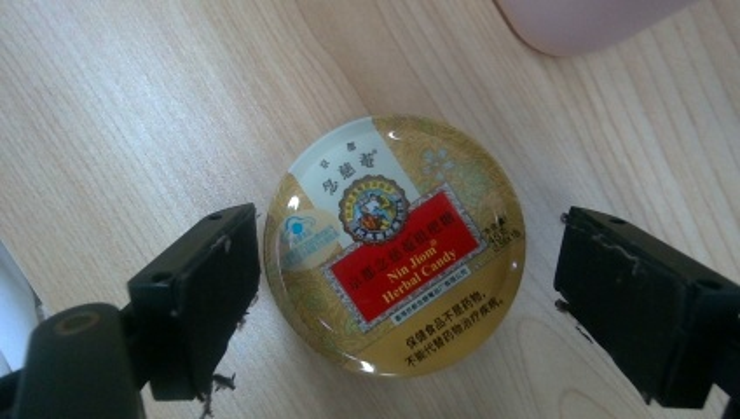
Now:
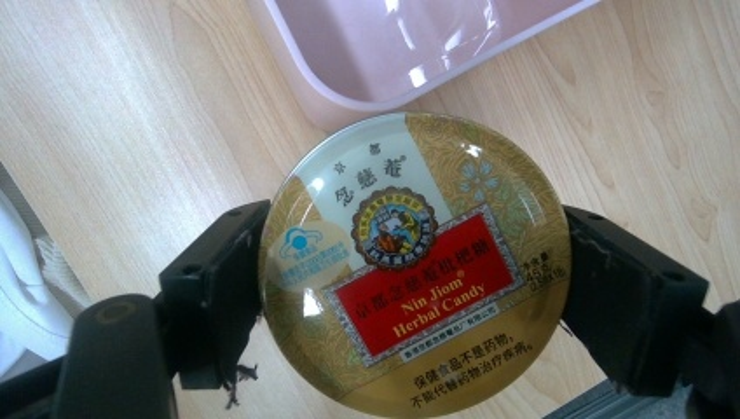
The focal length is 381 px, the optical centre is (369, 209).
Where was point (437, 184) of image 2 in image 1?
moved
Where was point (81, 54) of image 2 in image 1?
out of view
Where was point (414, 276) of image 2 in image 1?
moved
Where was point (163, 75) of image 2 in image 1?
out of view
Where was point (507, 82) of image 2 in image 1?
out of view
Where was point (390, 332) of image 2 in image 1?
moved
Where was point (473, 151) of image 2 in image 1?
moved
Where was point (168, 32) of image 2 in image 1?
out of view
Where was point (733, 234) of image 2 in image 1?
out of view
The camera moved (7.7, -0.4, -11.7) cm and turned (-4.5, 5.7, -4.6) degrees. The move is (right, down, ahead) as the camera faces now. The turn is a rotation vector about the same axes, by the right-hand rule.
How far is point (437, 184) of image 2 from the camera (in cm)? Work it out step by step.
In image 1: it moved, so can't triangulate
Estimated depth ~ 7.5 cm
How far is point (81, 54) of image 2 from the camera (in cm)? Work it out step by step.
In image 1: out of view, so can't triangulate
Estimated depth ~ 21.5 cm
